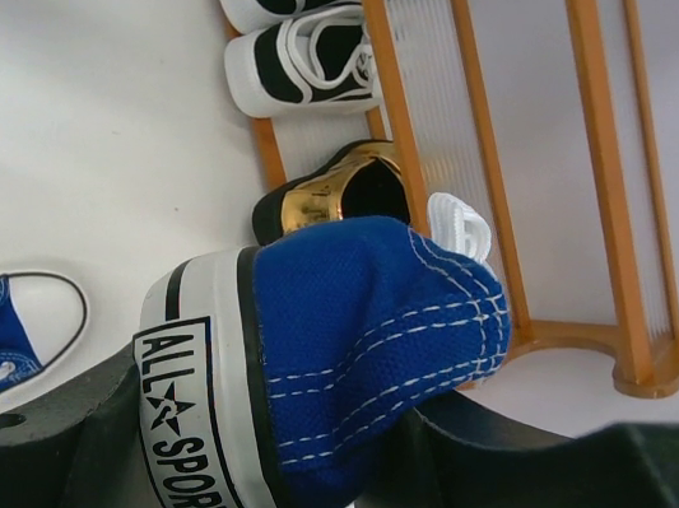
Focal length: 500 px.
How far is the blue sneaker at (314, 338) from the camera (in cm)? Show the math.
Actual size ≈ 5.5 cm
Edge pixels: (286, 237), (358, 494)
Apparent size = √((358 - 286)² + (494 - 237)²) = 267 px
Depth = focal length × actual size / apparent size = 500 × 5.5 / 267 = 10.3 cm
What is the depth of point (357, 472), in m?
0.094
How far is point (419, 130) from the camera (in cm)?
46.3
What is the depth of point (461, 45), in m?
0.482
